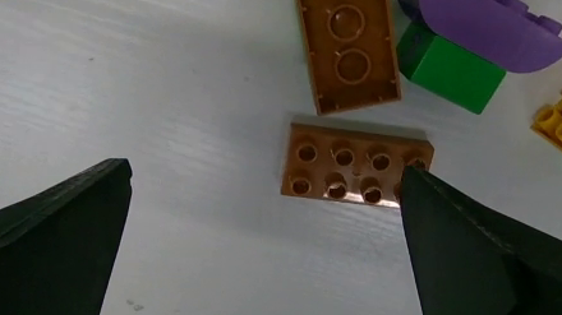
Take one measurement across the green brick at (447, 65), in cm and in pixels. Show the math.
Actual span ≈ 1.9 cm
Edge pixels: (433, 92), (459, 46)
Span in the image = √((459 − 433)² + (92 − 46)²) = 53 px
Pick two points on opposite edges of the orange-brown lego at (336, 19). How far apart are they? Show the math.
Actual span ≈ 3.1 cm
Edge pixels: (302, 26), (388, 10)
Span in the image = √((388 − 302)² + (26 − 10)²) = 87 px
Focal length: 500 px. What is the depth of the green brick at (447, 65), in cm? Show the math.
Distance = focal length × actual span ÷ span in the image = 500 × 1.9 ÷ 53 = 17.9 cm
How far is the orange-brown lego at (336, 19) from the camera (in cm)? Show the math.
Distance = focal length × actual span ÷ span in the image = 500 × 3.1 ÷ 87 = 17.8 cm
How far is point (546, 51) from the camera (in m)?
0.18
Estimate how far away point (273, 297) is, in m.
0.25
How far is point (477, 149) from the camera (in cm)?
22.7
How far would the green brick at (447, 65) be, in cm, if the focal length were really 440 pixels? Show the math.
Distance = focal length × actual span ÷ span in the image = 440 × 1.9 ÷ 53 = 15.8 cm
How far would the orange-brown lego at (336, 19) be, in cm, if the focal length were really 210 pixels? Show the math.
Distance = focal length × actual span ÷ span in the image = 210 × 3.1 ÷ 87 = 7.5 cm
